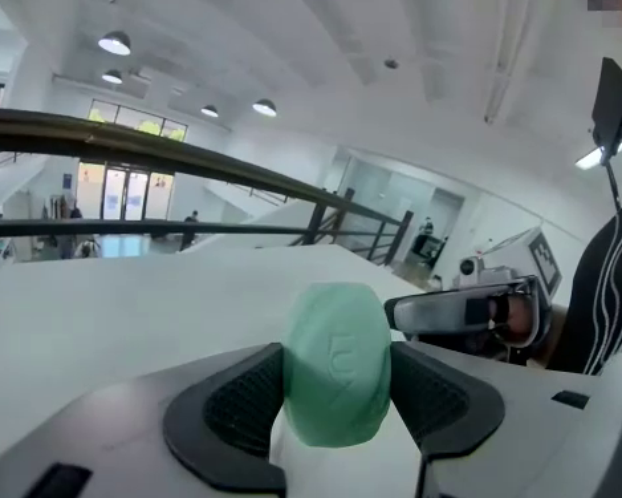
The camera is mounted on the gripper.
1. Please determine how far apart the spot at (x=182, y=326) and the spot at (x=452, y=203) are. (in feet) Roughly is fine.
Somewhere around 21 ft.
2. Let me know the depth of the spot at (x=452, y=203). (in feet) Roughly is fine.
Depth: 16 ft.
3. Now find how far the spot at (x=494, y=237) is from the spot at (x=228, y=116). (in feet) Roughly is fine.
They're about 27 ft apart.
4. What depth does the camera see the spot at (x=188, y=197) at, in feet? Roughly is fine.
Roughly 22 ft from the viewpoint.
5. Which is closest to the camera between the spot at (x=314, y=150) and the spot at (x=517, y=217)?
The spot at (x=517, y=217) sits closer.
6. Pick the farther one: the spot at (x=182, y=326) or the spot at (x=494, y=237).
I think the spot at (x=494, y=237).
